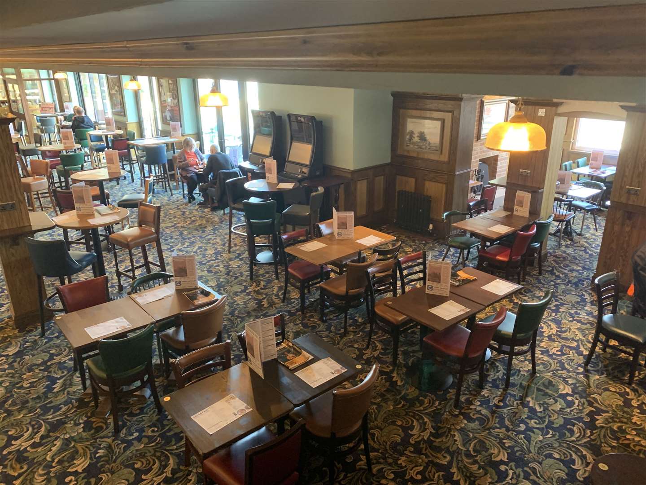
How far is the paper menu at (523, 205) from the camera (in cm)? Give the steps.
Endpoints: (524, 191), (520, 216)
True size ≈ 34.6 cm
Apparent size = sqrt((524 - 520)^2 + (216 - 191)^2) = 25 px
Focal length ≈ 470 px
Distance = focal length * true size / apparent size = 470 * 34.6 / 25 = 650.5 cm
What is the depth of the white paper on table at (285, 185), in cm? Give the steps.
Endpoints: (277, 185), (295, 186)
True size ≈ 27.9 cm
Apparent size = sqrt((295 - 277)^2 + (186 - 185)^2) = 18 px
Distance = focal length * true size / apparent size = 470 * 27.9 / 18 = 728.5 cm
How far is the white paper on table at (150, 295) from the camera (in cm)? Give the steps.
Endpoints: (134, 300), (174, 288)
True size ≈ 38.3 cm
Apparent size = sqrt((174 - 134)^2 + (300 - 288)^2) = 42 px
Distance = focal length * true size / apparent size = 470 * 38.3 / 42 = 428.6 cm
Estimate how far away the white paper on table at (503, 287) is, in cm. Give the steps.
Endpoints: (480, 287), (521, 287)
True size ≈ 38.0 cm
Apparent size = 521 - 480 = 41 px
Distance = focal length * true size / apparent size = 470 * 38.0 / 41 = 435.6 cm
